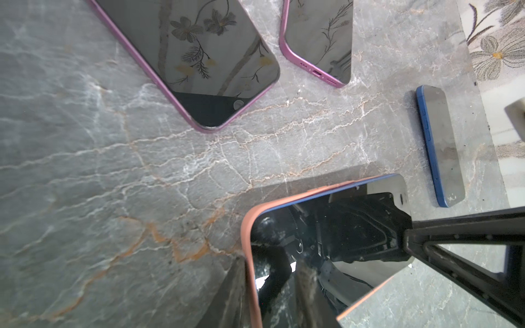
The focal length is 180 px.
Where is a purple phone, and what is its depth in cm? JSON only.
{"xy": [316, 24], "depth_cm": 15.0}
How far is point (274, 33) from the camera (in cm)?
13.6
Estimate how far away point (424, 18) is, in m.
0.301
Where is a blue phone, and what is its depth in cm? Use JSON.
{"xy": [442, 149], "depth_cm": 23.2}
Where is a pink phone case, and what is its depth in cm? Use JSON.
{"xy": [150, 72], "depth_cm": 8.6}
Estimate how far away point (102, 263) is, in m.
0.073
